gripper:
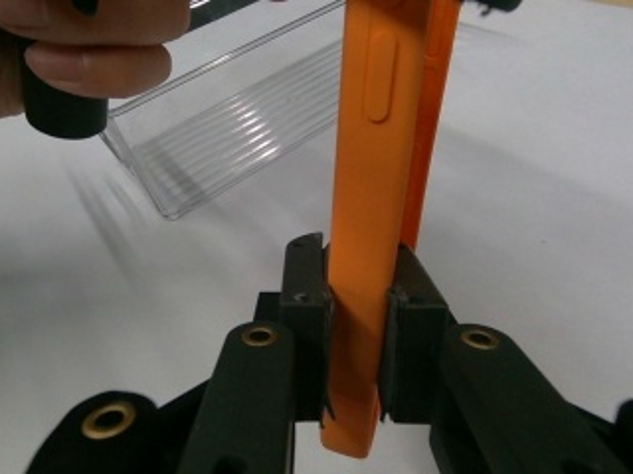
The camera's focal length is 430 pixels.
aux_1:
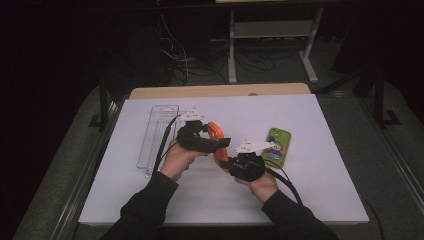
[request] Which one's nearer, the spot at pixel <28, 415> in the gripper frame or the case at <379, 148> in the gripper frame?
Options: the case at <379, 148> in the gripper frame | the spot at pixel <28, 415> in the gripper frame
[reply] the case at <379, 148> in the gripper frame
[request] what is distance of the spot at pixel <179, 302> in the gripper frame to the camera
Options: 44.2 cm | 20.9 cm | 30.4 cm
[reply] 20.9 cm
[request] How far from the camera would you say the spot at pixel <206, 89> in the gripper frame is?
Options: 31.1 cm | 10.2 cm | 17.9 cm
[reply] 31.1 cm
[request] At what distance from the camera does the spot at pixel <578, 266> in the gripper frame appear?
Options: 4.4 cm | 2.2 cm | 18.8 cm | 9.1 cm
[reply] 18.8 cm
